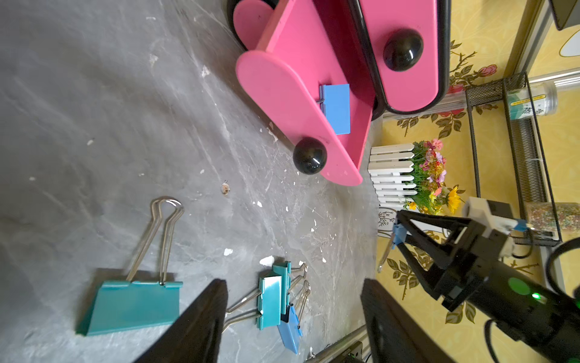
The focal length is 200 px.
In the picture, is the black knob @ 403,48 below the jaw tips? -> no
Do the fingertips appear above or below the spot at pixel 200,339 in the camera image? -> above
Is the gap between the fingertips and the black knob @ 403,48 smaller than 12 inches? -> yes
